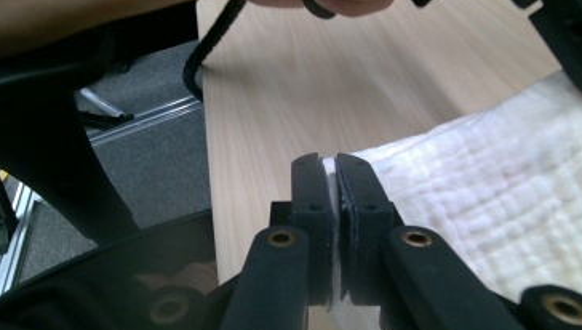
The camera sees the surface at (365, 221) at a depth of 8 cm.
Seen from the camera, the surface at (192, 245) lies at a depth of 36 cm.
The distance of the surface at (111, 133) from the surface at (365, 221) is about 143 cm.
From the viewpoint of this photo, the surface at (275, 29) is 30 cm away.
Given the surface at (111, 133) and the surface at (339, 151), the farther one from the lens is the surface at (111, 133).
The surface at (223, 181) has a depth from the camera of 21 cm.
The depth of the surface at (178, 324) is 5 cm.
